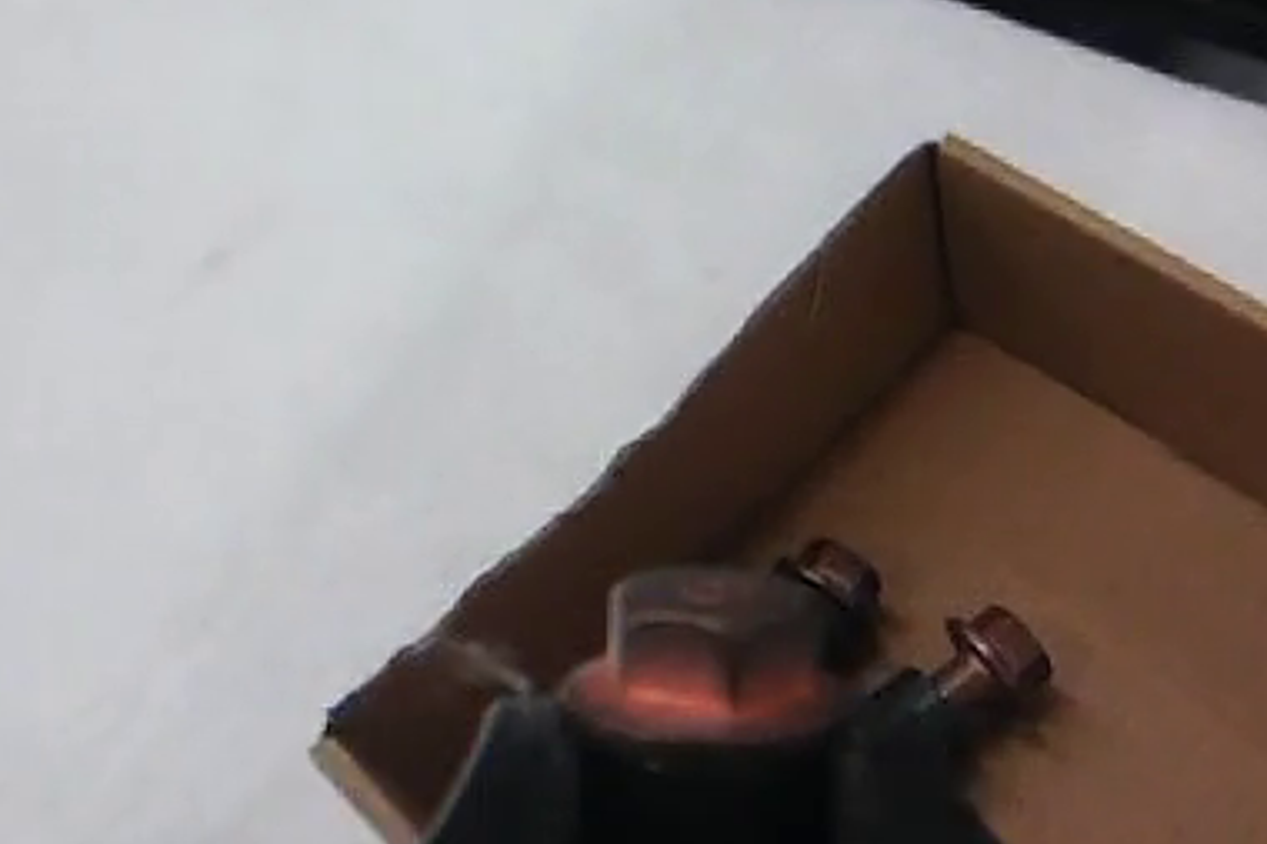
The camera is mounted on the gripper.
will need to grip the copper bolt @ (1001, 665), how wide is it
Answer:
0.019 m
